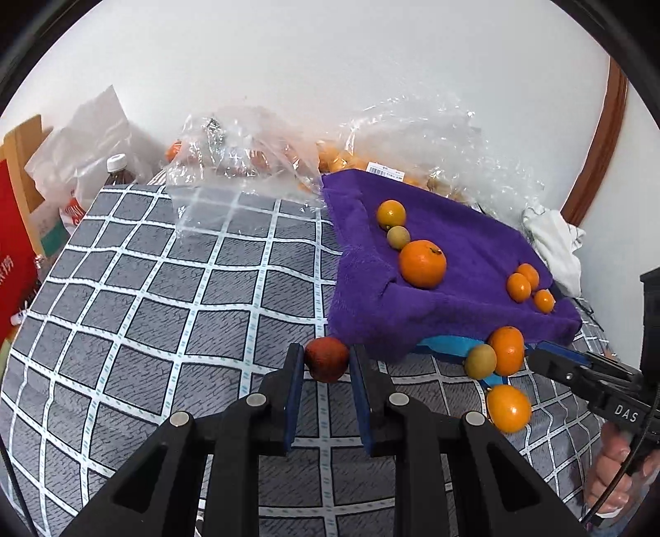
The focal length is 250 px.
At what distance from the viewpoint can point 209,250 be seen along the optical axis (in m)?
0.188

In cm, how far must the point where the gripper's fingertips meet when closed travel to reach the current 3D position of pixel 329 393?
2.5

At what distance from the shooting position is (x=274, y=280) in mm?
179

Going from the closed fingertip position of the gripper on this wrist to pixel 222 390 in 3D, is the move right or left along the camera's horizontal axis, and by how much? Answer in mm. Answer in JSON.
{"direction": "left", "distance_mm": 54}

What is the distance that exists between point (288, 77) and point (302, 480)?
491mm

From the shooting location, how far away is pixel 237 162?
238mm

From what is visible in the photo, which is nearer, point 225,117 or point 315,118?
point 225,117

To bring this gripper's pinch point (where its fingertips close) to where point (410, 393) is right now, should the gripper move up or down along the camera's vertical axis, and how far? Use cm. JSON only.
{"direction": "down", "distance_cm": 3.3}

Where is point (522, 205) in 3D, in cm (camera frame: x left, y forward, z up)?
(-42.3, 40.6, 17.6)

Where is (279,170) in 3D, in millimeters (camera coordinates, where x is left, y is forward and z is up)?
(51, 255, 128)

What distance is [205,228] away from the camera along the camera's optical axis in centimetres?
20.2

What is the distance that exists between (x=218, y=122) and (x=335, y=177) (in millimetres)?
162

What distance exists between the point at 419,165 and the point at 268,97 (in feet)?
0.937

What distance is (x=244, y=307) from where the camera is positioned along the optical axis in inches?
6.21

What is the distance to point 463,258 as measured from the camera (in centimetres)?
27.5

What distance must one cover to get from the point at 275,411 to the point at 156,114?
0.531m

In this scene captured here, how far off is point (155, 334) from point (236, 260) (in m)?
0.084

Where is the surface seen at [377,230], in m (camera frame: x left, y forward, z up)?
(-0.053, 0.256, 0.059)

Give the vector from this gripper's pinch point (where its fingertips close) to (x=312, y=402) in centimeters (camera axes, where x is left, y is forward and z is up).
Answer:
(0.7, -0.3, -2.7)

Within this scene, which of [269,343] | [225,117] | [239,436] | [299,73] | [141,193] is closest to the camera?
[239,436]

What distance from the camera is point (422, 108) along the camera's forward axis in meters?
0.328

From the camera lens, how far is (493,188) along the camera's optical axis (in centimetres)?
39.4

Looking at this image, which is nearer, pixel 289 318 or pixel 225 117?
pixel 289 318

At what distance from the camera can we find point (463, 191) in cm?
36.3

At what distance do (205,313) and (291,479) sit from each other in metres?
0.110

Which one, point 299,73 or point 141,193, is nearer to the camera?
point 141,193

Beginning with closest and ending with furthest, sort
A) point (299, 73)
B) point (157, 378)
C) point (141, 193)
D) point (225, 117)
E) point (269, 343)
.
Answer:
point (157, 378), point (269, 343), point (141, 193), point (225, 117), point (299, 73)
